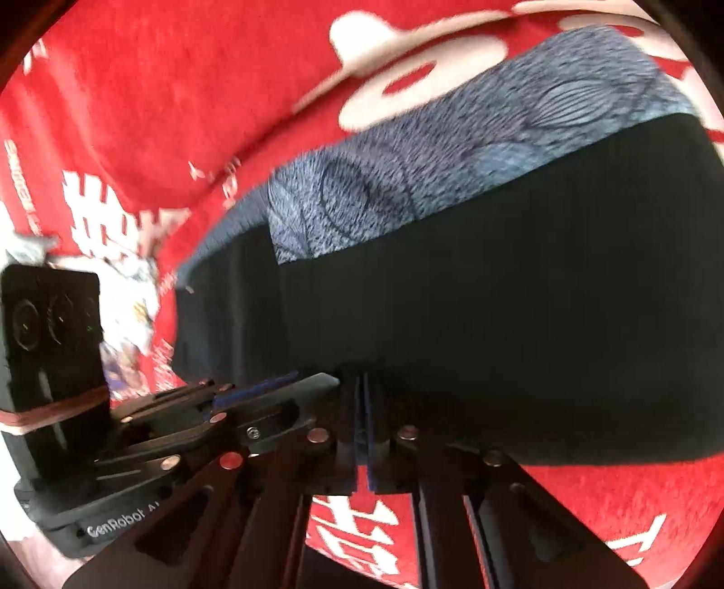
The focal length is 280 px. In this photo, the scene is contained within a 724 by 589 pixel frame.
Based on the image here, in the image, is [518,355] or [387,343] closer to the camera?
[518,355]

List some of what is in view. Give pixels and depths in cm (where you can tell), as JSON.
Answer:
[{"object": "pants", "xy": [497, 317], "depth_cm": 12.5}, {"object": "waistband", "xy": [475, 150]}]

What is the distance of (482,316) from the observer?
0.428 feet

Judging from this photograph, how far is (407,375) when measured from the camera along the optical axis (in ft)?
0.496

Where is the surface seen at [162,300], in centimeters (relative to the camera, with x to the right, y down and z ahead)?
(-41.6, -2.4, 50.2)

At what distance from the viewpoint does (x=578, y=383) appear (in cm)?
9.7

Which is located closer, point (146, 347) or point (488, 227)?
point (488, 227)

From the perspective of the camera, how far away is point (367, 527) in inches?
6.78

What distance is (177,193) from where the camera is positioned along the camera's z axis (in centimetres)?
35.1

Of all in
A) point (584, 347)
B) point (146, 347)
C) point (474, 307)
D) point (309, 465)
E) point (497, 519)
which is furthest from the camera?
point (146, 347)

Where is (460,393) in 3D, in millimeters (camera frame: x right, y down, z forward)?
(53, 42, 135)

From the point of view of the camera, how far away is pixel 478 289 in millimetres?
131

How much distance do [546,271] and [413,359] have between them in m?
0.083

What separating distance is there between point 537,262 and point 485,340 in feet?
0.153

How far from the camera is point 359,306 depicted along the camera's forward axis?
16.8 centimetres

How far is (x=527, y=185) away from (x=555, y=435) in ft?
0.400

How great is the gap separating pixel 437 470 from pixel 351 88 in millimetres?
276

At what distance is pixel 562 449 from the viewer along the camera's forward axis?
99 millimetres
